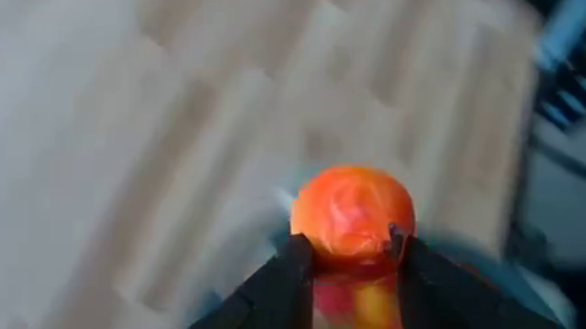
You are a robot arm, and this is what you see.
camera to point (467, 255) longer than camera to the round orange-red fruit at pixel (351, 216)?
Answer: yes
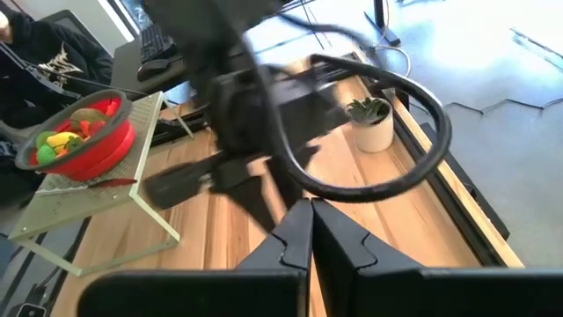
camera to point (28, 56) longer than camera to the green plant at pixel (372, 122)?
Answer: yes
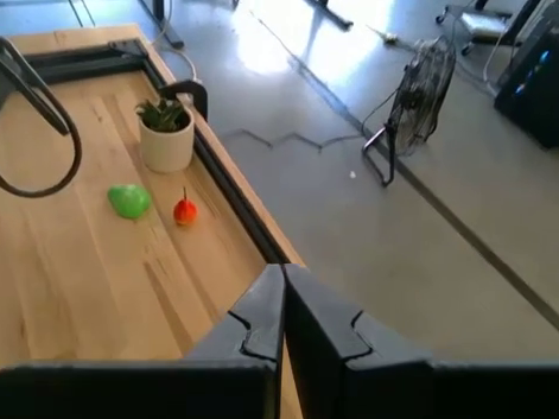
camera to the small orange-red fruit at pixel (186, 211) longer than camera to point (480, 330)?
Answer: no
